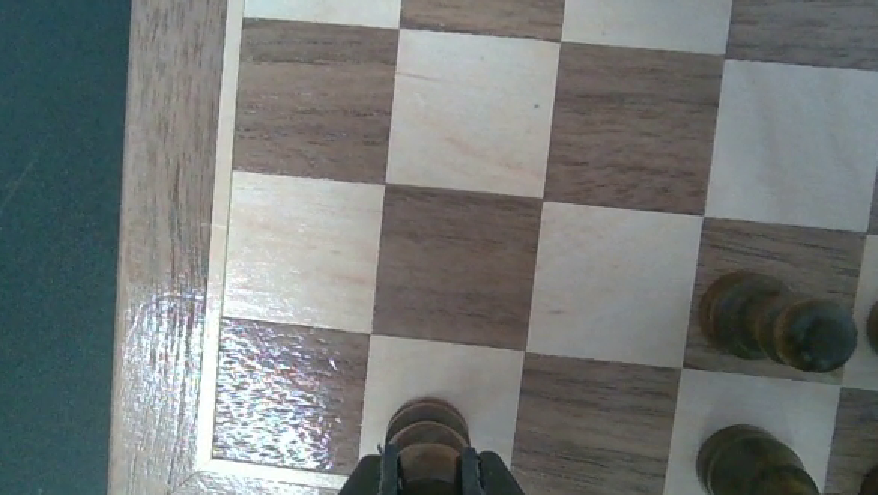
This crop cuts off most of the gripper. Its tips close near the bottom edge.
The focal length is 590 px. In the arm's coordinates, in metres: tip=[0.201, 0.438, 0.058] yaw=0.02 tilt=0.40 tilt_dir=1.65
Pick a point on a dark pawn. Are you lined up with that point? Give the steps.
Dark pawn: at (750, 315)
Going straight down, the gripper lands at: (428, 483)
Offset right in the picture ≈ 0.055 m
Offset up in the picture ≈ 0.027 m
Picture right, in the arm's axes = (cos(yaw), sin(yaw)) = (cos(0.02), sin(0.02)) = (1.000, 0.020)
Picture up, in the arm's axes = (-sin(yaw), cos(yaw)) = (-0.020, 1.000)
Move = offset right * picture right + offset up * picture up = 0.055 * (1.000, 0.020) + 0.027 * (-0.020, 1.000) = (0.054, 0.028) m
Goal = tip + move = (0.201, 0.438) + (0.054, 0.028) = (0.255, 0.466) m
Distance to move = sqrt(0.054^2 + 0.028^2) = 0.061 m
Lined up (within 0.02 m)? 0.061 >= 0.02, so no
